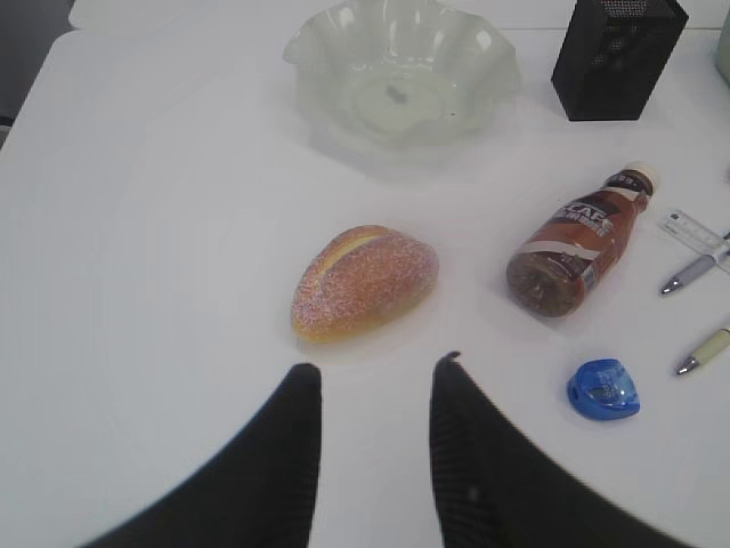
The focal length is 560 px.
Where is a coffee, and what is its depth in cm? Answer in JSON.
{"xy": [582, 242], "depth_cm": 38.7}
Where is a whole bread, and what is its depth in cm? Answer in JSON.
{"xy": [363, 282], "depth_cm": 35.5}
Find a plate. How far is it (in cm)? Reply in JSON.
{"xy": [402, 69], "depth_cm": 59.0}
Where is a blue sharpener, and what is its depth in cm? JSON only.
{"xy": [603, 387], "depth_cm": 36.4}
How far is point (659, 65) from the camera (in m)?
0.516
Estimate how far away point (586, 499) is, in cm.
7.2
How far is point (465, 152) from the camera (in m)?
0.525
